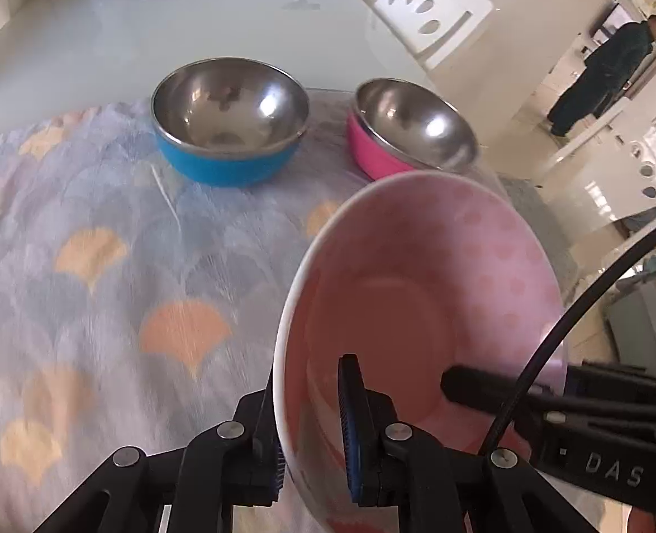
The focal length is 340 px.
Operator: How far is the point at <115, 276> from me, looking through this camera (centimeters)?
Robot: 20.3
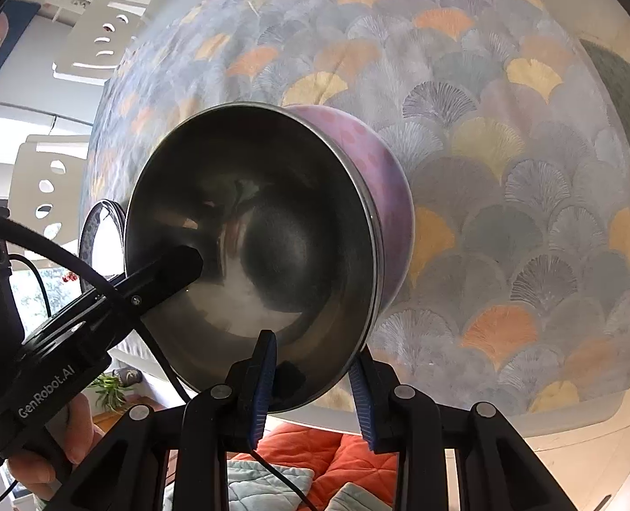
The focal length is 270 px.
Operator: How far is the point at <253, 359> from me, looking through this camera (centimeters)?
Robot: 9.1
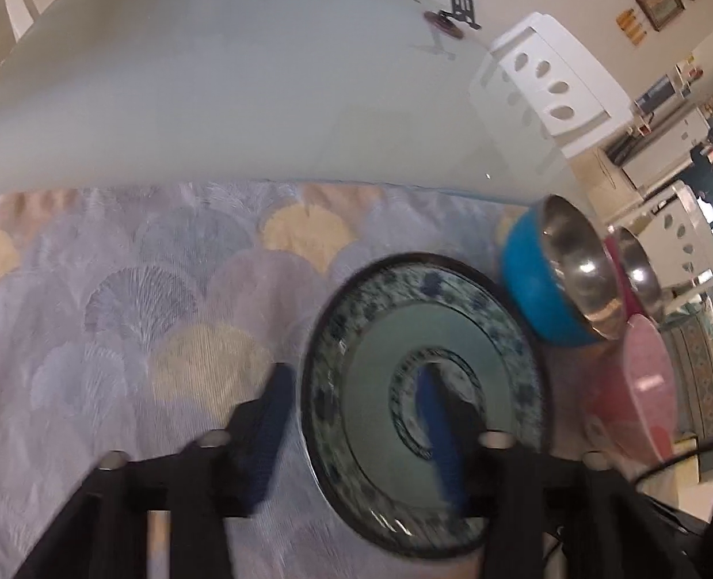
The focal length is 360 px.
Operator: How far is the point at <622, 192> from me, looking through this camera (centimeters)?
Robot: 343.1
